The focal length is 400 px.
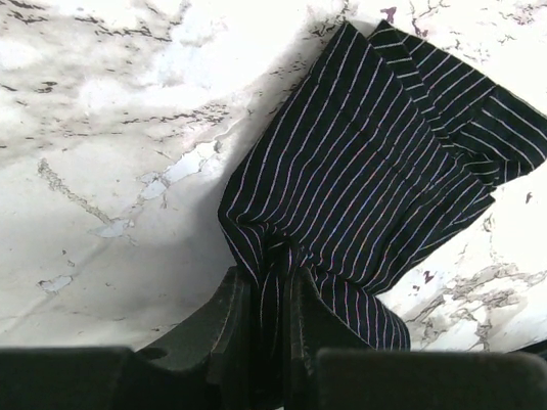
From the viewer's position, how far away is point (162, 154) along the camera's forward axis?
4.94 inches

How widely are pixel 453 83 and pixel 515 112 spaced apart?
0.091 feet

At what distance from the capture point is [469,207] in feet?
0.582

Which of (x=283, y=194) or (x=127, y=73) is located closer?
(x=127, y=73)

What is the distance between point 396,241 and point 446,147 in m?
0.043

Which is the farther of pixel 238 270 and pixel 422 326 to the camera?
pixel 422 326

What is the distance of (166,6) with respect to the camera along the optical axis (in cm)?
11.0

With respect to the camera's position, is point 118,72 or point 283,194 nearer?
point 118,72

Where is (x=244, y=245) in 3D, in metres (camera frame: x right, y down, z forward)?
(-0.010, 0.014, 0.135)

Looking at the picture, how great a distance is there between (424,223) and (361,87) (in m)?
0.069

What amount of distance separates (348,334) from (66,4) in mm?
102

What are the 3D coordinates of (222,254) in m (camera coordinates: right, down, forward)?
(-0.019, 0.018, 0.150)

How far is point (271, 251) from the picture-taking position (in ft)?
0.469

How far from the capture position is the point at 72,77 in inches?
4.22

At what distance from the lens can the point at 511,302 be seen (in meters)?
0.275

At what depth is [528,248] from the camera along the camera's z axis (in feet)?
0.830

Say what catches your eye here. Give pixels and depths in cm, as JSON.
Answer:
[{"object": "cloth", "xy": [369, 171], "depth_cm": 15.0}]

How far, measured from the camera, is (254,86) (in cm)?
12.9
